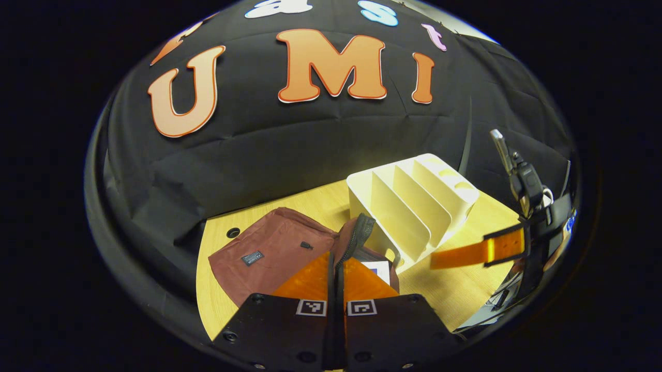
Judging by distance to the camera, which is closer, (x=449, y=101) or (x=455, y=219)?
(x=455, y=219)

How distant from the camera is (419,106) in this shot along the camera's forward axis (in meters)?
0.579

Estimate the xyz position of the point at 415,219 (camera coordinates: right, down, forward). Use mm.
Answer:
(191, 77, 331)

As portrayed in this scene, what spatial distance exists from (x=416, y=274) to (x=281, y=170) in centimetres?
55.5

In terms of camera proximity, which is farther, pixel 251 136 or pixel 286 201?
pixel 286 201

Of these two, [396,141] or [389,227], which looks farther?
[396,141]

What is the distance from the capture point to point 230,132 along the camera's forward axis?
0.411 metres

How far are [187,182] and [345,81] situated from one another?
0.678 meters

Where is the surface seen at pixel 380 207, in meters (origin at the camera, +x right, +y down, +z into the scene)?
(0.148, 0.058, 0.460)

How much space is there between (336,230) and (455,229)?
39.3cm

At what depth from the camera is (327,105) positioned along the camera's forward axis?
0.471 m

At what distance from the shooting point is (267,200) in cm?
62.7

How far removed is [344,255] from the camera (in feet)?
0.390

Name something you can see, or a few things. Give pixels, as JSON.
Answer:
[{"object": "wooden table", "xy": [455, 289]}, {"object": "maroon schoolbag", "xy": [269, 253]}, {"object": "cream bookshelf", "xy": [414, 206]}]

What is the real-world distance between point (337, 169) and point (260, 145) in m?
0.315

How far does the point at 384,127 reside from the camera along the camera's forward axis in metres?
0.601

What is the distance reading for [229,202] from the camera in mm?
562

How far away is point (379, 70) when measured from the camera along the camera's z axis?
16.90 inches
